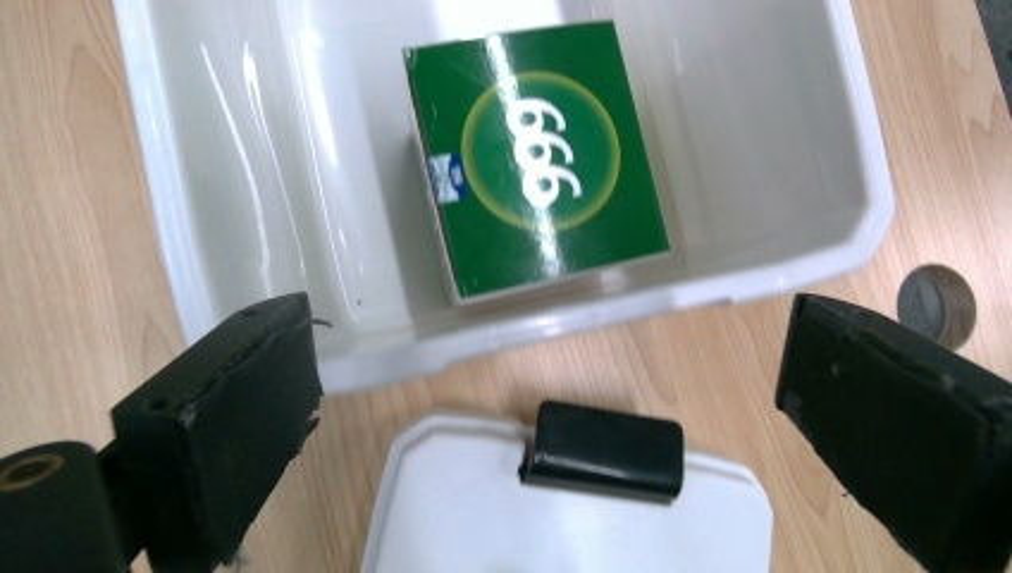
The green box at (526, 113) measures 7 cm across.
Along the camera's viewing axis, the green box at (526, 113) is 17 cm out.
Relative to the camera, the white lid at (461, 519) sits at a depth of 22 cm.
